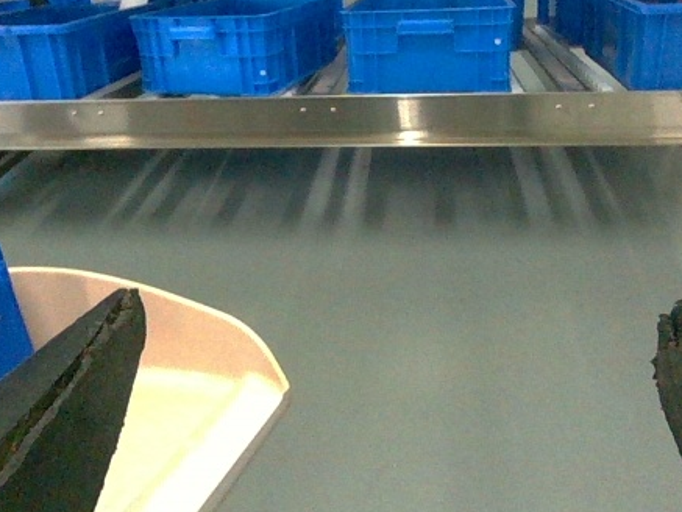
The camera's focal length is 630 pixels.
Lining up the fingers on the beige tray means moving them 7 cm left and 14 cm down.
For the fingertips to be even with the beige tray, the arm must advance 10 cm.
